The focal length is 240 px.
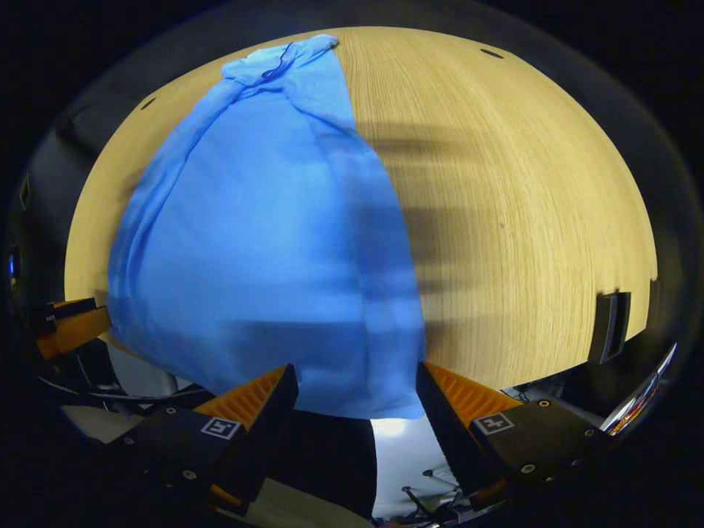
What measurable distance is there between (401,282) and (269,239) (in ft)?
0.316

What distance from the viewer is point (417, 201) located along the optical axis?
0.510ft

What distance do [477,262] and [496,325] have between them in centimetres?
5.2

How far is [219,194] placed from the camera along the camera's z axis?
168 mm

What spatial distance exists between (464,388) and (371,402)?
0.236 ft

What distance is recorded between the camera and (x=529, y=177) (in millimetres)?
148

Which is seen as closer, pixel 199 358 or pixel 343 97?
pixel 199 358

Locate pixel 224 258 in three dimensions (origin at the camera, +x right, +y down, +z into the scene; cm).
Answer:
(-9.6, -0.5, 15.9)

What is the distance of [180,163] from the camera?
17.6 cm

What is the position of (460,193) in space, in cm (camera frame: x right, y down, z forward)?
(7.9, -5.9, 15.2)

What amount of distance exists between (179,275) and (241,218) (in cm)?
8.0

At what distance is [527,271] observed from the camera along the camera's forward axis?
0.138 meters

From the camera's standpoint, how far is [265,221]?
0.528ft

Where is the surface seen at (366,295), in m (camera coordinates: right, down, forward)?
(0.009, 0.022, 0.145)

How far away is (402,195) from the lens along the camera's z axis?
6.19 inches

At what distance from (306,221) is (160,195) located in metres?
0.165

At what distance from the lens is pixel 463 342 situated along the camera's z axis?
0.138m

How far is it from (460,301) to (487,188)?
100mm

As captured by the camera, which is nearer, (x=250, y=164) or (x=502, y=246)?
(x=502, y=246)

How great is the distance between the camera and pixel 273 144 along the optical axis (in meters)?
0.172
